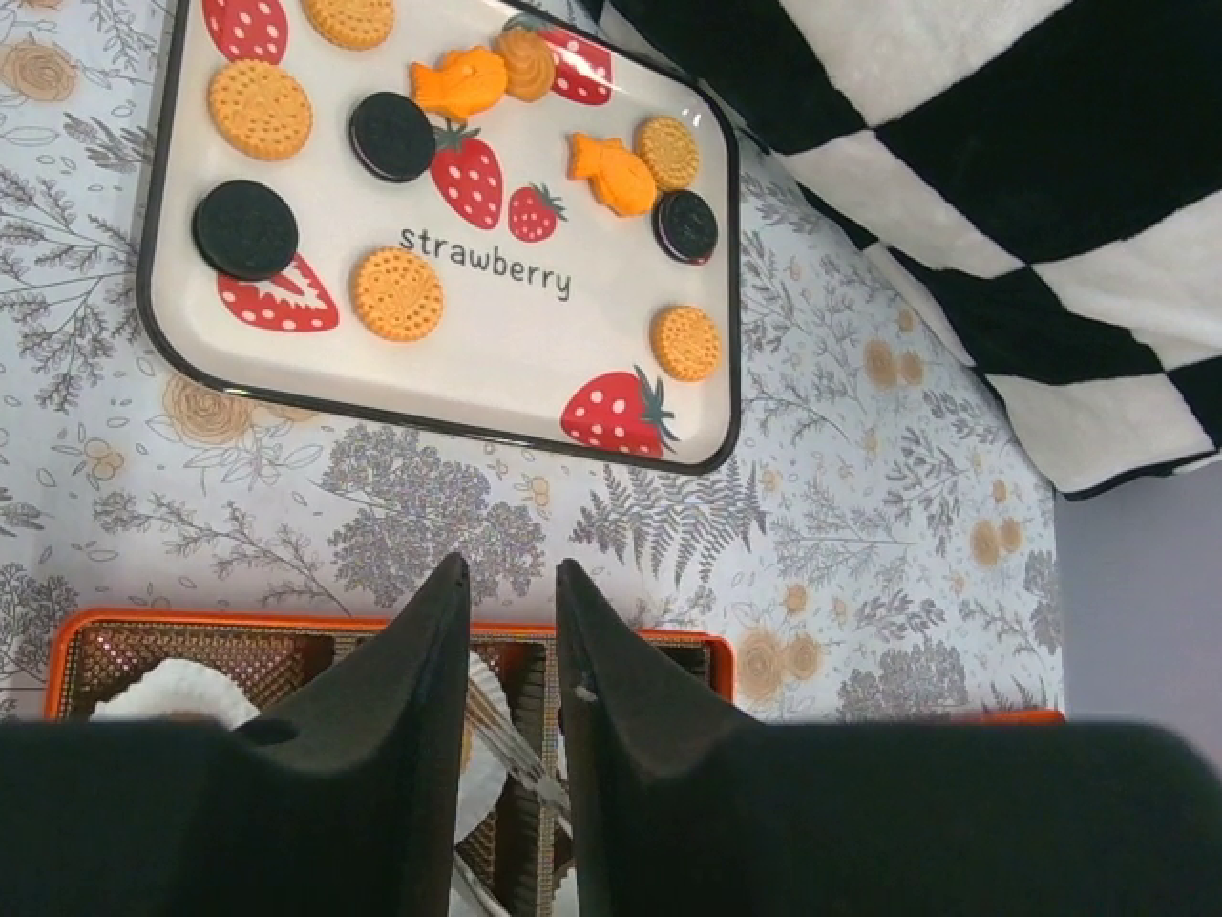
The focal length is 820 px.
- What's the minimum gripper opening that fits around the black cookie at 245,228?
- 46 millimeters
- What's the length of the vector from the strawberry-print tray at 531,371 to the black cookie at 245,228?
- 167 millimeters
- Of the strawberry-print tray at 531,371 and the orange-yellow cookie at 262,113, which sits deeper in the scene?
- The strawberry-print tray
